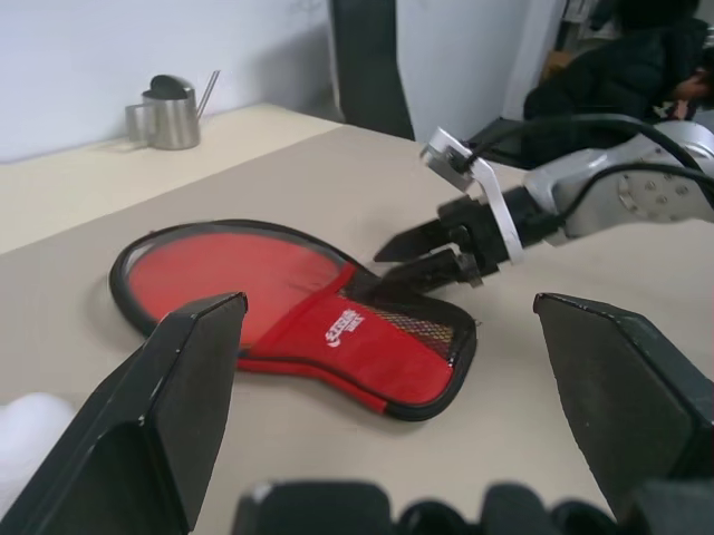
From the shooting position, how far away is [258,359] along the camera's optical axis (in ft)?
0.928

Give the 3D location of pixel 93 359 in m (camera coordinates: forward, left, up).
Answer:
(0.282, 0.169, -0.057)

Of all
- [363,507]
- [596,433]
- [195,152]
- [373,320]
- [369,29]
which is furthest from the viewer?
[369,29]

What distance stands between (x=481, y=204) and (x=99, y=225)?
0.367 m

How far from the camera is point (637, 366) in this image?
0.068 meters

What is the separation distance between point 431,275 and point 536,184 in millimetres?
97

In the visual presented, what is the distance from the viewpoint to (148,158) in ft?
2.007

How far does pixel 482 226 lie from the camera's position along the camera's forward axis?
0.997ft

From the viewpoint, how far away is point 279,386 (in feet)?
0.917

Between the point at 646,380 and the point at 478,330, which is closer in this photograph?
the point at 646,380

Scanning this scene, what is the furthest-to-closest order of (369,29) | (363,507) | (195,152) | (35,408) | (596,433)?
(369,29) > (195,152) > (35,408) > (596,433) > (363,507)

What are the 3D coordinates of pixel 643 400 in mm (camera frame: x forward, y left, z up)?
(67, -44, -20)

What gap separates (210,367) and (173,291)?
27.5 centimetres

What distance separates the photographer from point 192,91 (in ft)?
2.141

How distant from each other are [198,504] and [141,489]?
0.044 feet

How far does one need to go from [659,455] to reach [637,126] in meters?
0.268

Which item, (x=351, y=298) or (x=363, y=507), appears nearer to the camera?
(x=363, y=507)

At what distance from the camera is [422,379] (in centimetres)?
27.4

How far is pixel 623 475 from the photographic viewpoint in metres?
0.071

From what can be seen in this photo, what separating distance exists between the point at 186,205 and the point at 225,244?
0.430 feet

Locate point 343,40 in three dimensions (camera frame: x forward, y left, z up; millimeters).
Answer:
(827, 23, 438)

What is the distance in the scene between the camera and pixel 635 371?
6.9cm
